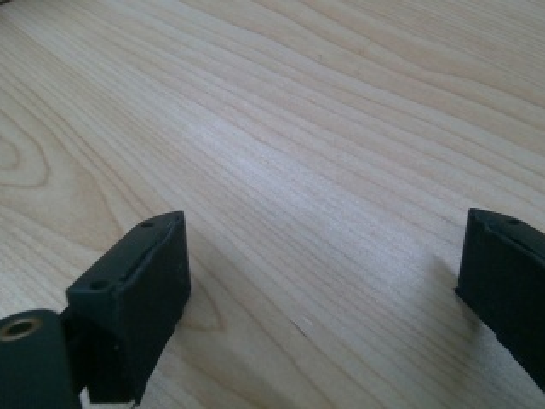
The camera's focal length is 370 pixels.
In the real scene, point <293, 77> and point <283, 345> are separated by 0.098 m, point to point.
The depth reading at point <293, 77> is 0.144 m.
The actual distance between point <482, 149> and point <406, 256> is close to 0.051 m.
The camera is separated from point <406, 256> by 0.106 m.
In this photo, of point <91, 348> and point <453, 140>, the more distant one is point <453, 140>.
